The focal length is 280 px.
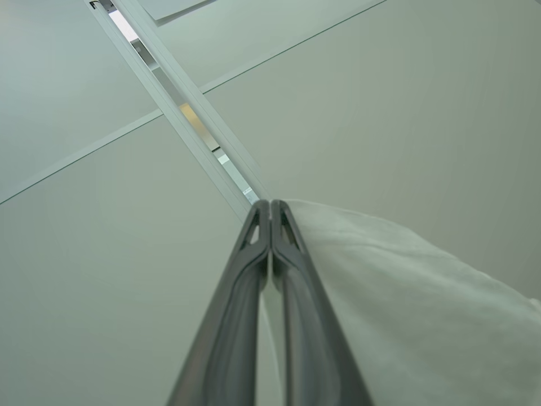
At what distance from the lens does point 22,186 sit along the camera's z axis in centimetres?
47.2

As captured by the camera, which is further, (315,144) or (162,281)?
(315,144)

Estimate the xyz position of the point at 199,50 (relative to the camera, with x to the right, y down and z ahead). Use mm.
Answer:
(-152, -329, 573)

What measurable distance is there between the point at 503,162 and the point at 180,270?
0.633 meters

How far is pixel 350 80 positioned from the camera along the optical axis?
1.847 ft

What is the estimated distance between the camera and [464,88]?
0.565 m

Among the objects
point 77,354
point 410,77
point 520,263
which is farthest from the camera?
point 410,77

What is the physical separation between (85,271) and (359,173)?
505 millimetres

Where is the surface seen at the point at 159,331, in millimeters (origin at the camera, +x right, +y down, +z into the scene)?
(-175, 202, 429)

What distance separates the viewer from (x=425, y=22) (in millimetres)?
604

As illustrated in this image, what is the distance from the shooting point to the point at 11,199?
1.524 ft

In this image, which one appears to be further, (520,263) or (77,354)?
(520,263)

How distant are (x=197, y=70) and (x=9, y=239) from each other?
0.470m

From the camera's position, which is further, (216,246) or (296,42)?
(296,42)

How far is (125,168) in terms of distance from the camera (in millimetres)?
491

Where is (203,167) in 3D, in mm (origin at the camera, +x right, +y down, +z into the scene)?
(-123, -65, 502)

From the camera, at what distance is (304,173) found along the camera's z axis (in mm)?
514

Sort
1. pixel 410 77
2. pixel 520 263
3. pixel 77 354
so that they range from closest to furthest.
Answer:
pixel 77 354
pixel 520 263
pixel 410 77

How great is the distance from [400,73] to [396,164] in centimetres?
20.7

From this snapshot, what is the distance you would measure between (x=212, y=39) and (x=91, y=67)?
0.867ft

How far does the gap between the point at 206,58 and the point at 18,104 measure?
395 mm

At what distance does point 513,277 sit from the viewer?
482 millimetres

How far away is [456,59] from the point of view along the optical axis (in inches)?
22.93
